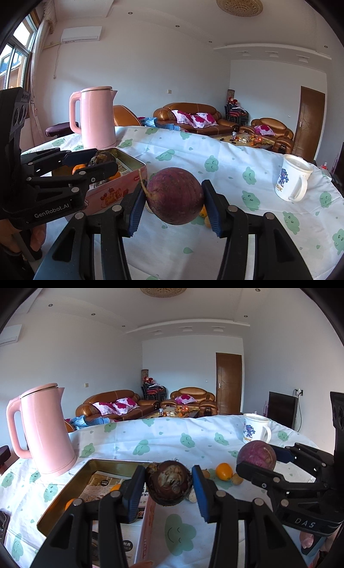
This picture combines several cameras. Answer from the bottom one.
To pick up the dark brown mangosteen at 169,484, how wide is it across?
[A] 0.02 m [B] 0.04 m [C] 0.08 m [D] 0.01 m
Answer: B
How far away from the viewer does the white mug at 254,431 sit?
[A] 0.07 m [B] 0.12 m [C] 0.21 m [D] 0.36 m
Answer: D
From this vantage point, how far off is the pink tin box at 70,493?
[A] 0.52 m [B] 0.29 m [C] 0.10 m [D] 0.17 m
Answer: D
